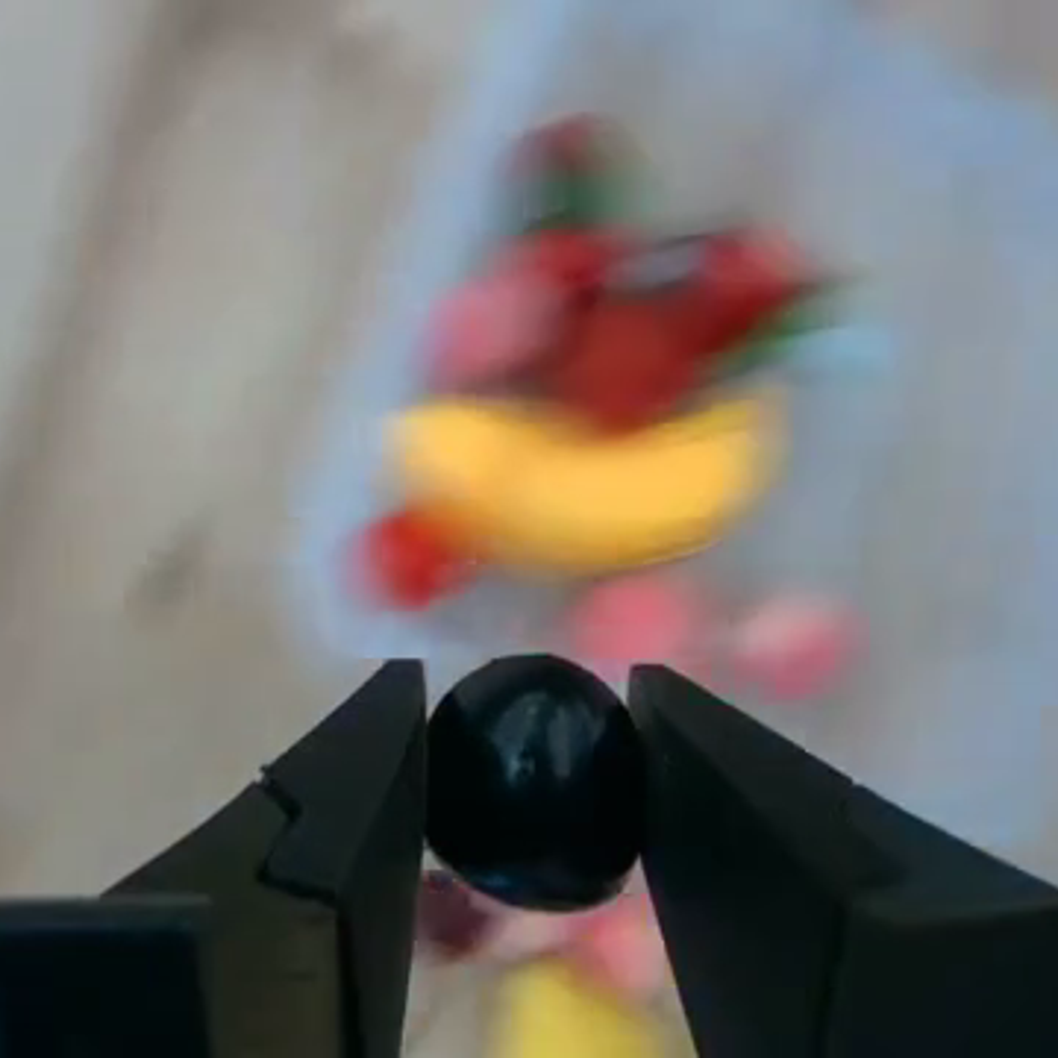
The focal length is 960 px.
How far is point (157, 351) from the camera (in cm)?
21.8
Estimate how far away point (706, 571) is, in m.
0.25
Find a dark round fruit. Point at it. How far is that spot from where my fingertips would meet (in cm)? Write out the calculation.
Where the fingertips would meet: at (526, 708), depth ≈ 11.0 cm
Dark round fruit: at (536, 759), depth ≈ 8.9 cm
Forward = object depth - fingertip depth = 8.9 - 11.0 = -2.1 cm
Right of the fingertips ≈ -0.1 cm
Down from the fingertips ≈ 0.1 cm
Straight-line distance = √(forward² + right² + down²) = √((-2.1)² + (-0.1)² + 0.1²) = 2.1 cm
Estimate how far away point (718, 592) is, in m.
0.25
